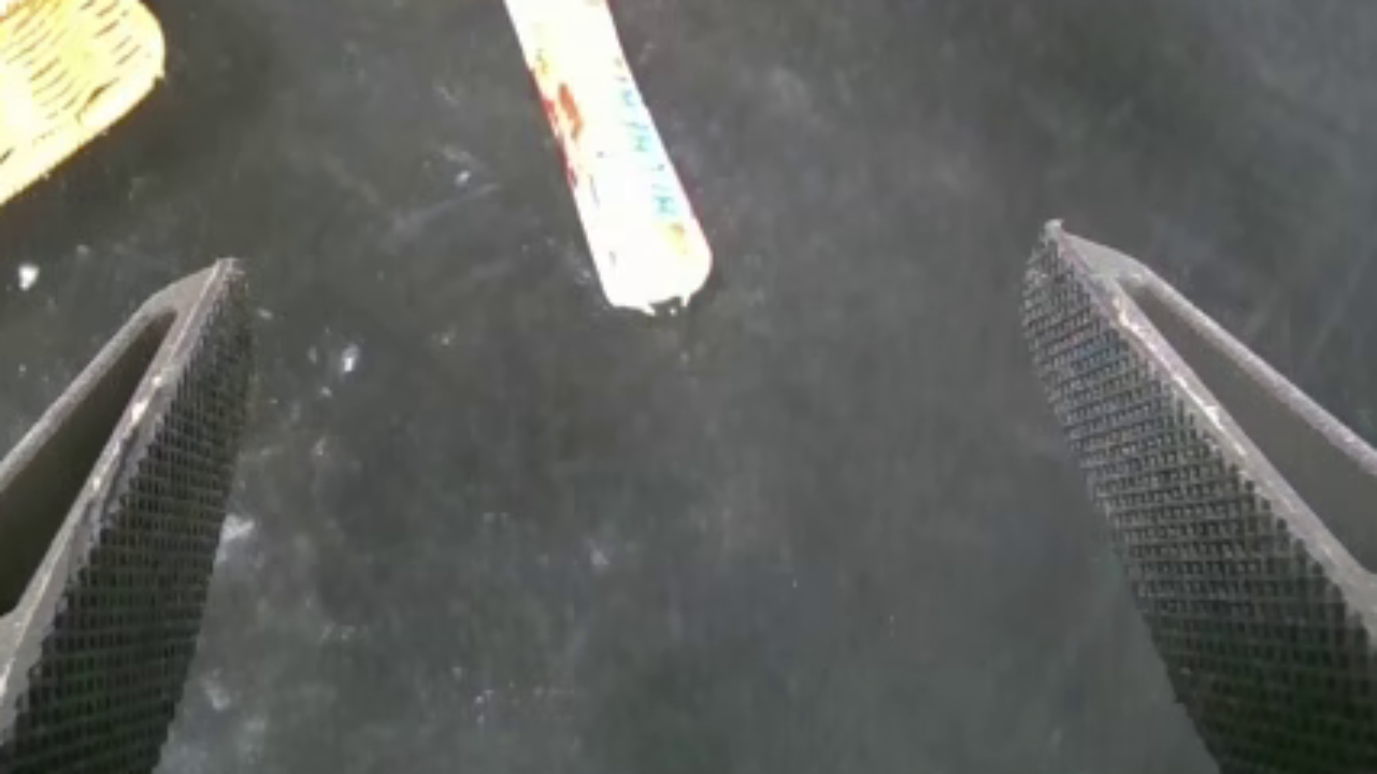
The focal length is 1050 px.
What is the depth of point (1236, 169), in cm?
36.8
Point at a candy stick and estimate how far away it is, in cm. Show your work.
Pixel: (601, 117)
Edges: (556, 138), (647, 107)
Size in pixels = √((647 − 556)² + (138 − 107)²) = 96 px
Actual size ≈ 2.9 cm
Distance = focal length × actual size ÷ size in pixels = 1050 × 2.9 ÷ 96 = 31.7 cm
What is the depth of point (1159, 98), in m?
0.377
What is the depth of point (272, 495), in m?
0.271
